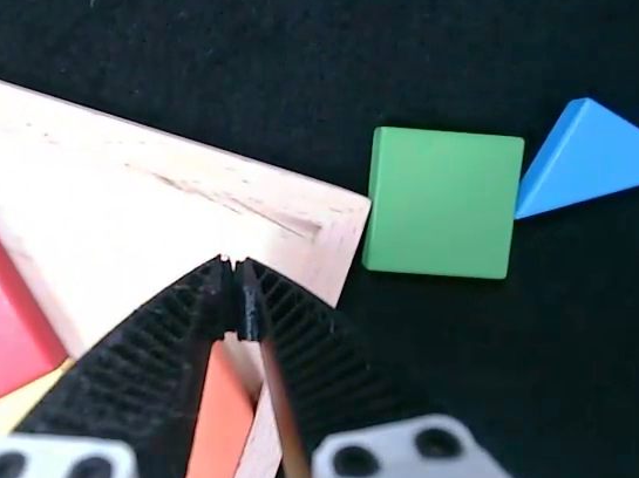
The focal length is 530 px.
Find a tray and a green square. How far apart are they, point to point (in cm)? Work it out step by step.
Tray: pixel (140, 151), depth ≈ 12.8 cm
Green square: pixel (442, 203), depth ≈ 13.1 cm
Difference in the image plane ≈ 7.5 cm
Depth difference = 13.1 − 12.8 = 0.3 cm
Total distance = √(difference in the image plane² + depth difference²) = √(7.5² + 0.3²) = 7.5 cm
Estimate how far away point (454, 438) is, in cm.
7.8
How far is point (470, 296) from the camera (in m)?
0.143
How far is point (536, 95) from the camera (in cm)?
13.8
